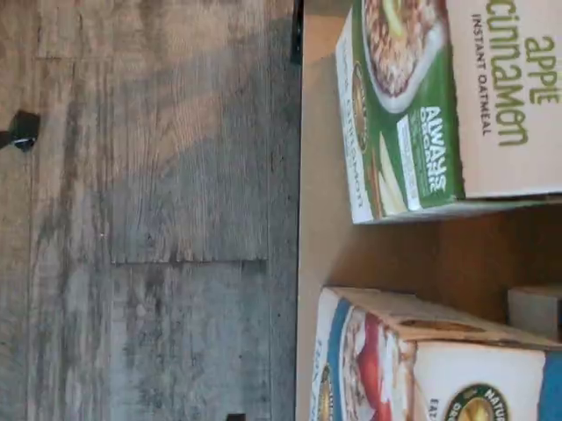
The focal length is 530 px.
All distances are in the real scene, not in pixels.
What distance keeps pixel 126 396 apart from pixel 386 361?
0.319 meters

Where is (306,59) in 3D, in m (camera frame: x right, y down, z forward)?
(0.013, -0.115, 0.379)

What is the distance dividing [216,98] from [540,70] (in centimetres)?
32.3

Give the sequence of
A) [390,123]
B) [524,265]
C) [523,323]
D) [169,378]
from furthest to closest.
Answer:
[169,378] → [524,265] → [523,323] → [390,123]

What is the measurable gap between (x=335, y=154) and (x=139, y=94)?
193 mm

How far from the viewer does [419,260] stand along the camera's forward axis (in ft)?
1.214

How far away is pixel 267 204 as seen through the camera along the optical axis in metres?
0.452

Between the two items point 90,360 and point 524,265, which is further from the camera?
point 90,360

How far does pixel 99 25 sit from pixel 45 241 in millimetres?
192

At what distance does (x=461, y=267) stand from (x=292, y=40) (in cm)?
22.8

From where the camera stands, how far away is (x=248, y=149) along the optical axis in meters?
0.455

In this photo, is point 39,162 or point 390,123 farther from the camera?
point 39,162

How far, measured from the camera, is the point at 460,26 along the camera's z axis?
0.561ft

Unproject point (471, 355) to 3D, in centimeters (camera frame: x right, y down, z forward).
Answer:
(5.8, 4.3, 17.0)

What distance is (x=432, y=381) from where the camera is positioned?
17.0 cm

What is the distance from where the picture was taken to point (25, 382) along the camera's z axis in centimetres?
44.4

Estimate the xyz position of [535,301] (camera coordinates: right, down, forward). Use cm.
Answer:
(14.9, 4.9, 32.2)

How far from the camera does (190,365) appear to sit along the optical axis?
44.3cm

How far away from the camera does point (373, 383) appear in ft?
0.678

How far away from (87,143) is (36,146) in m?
0.044

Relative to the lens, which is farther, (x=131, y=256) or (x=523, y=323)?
(x=131, y=256)

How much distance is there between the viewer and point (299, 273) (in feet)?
1.220

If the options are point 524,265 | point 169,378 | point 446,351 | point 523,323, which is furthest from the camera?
point 169,378
